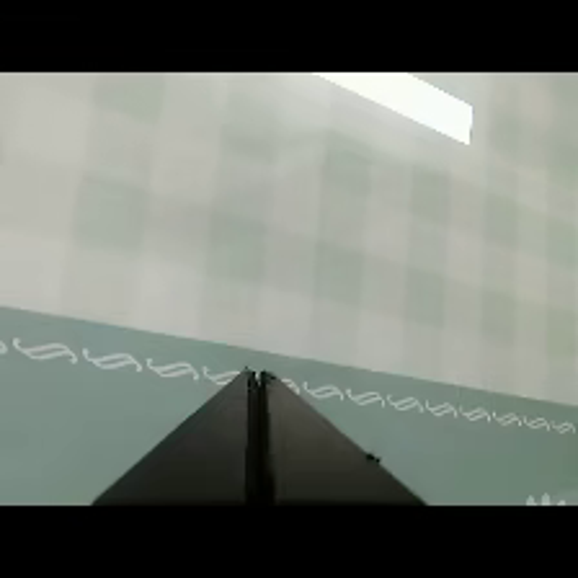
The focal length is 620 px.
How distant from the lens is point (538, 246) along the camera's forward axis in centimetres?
51.8

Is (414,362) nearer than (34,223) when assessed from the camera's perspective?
No

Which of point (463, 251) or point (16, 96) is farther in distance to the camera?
point (463, 251)

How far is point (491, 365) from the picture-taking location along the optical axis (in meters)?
0.472

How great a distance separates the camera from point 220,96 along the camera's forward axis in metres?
0.382

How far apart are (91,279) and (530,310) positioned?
0.352m

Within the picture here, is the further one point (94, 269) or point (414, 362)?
point (414, 362)

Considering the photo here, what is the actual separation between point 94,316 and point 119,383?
3.8 centimetres

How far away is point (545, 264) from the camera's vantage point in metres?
0.520

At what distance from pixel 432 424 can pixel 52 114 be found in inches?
12.34

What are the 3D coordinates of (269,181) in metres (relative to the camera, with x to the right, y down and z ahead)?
(0.000, -0.074, 0.394)

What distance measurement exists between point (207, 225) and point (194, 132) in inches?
2.23

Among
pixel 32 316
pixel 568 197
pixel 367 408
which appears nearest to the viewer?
pixel 32 316

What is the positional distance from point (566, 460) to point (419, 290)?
197mm

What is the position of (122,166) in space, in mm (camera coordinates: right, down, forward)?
(-82, -74, 346)

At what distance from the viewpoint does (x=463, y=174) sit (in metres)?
0.483

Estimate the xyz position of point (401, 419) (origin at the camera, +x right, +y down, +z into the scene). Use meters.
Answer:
(0.090, 0.082, 0.422)

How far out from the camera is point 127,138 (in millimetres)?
349

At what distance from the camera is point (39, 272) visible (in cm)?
31.7

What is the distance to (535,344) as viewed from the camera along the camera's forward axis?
50.0cm

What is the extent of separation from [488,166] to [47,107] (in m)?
0.340

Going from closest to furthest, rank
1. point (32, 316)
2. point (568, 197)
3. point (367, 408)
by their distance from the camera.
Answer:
1. point (32, 316)
2. point (367, 408)
3. point (568, 197)

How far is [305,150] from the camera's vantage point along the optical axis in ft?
1.346
